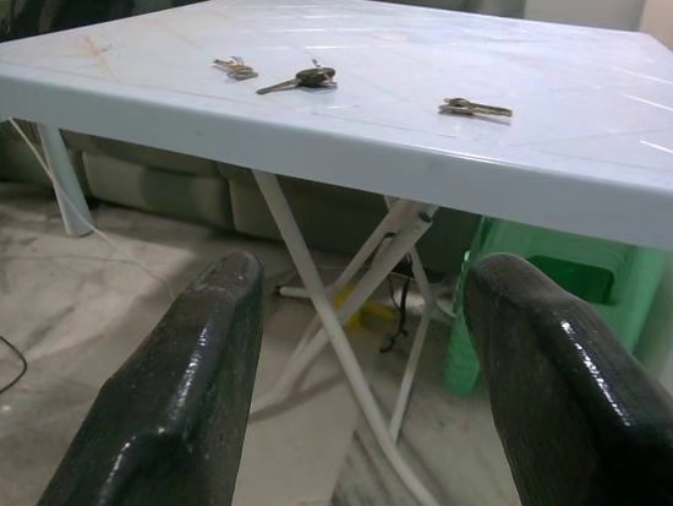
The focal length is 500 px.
viewer distance to the point at column 435, row 436 (centimetres)	97
the point at column 585, row 96 camera depth (centimetres)	46
which nearer the point at column 141, row 105 or the point at column 71, row 352	point at column 141, row 105
closer to viewer the point at column 487, row 471 vs the point at column 552, row 175	point at column 552, row 175
